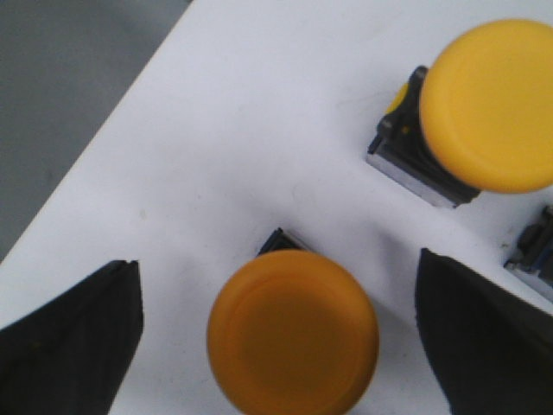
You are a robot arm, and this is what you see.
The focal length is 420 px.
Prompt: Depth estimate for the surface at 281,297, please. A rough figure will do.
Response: Estimated at 0.09 m.

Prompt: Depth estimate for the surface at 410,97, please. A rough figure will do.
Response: Estimated at 0.13 m.

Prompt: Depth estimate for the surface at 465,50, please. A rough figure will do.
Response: Estimated at 0.09 m.

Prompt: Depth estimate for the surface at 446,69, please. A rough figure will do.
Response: Estimated at 0.10 m.

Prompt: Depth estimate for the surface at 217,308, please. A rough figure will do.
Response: Estimated at 0.10 m.

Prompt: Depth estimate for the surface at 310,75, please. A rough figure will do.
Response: Estimated at 0.17 m.

